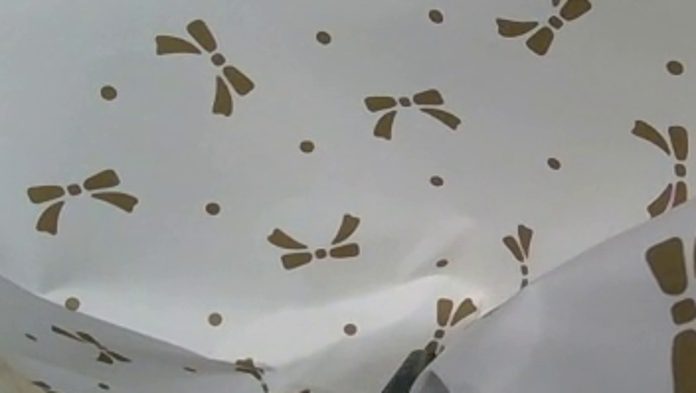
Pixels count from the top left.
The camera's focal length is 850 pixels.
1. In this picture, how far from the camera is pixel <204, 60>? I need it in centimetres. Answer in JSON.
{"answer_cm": 18.2}
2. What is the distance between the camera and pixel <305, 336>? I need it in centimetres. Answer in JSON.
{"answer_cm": 18.2}
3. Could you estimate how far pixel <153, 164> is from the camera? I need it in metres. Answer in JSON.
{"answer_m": 0.189}
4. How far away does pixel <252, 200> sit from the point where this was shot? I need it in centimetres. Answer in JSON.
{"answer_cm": 18.3}
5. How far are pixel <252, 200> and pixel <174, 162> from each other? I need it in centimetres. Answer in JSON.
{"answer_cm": 1.8}
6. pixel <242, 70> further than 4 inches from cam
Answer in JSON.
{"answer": true}
